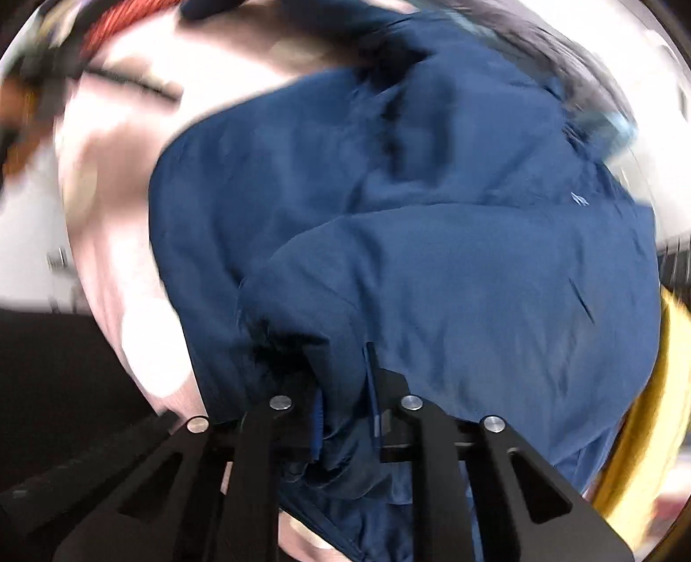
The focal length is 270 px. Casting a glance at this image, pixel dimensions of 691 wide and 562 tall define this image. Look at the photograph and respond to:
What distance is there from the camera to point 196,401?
180 mm

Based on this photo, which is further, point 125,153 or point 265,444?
point 125,153

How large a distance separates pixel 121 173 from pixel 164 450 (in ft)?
0.985

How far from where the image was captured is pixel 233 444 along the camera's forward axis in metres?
0.062

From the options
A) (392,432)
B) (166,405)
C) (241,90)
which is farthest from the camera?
(241,90)

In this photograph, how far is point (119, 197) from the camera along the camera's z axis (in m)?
0.202

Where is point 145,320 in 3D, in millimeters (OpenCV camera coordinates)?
(-171, 34, 186)

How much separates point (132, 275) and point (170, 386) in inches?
4.10

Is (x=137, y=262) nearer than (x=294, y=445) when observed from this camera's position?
No

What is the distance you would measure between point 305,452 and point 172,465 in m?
0.037

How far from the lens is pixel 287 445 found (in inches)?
2.39

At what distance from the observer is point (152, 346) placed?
0.600 feet

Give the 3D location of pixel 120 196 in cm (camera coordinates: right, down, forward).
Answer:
(-23.4, -8.8, 20.2)

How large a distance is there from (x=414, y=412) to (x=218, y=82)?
0.377m

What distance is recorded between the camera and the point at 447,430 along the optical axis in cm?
6.2

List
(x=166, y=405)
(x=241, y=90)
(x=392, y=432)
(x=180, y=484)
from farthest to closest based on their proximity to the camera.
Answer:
(x=241, y=90) → (x=166, y=405) → (x=392, y=432) → (x=180, y=484)

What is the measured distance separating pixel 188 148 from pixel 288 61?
0.210m

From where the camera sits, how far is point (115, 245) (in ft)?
0.632

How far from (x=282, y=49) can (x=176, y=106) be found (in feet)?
0.539

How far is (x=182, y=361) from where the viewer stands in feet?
0.607

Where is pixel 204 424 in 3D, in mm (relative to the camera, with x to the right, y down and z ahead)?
(-41, 41, 64)

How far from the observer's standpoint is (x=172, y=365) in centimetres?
18.3

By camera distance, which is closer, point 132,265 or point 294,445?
point 294,445
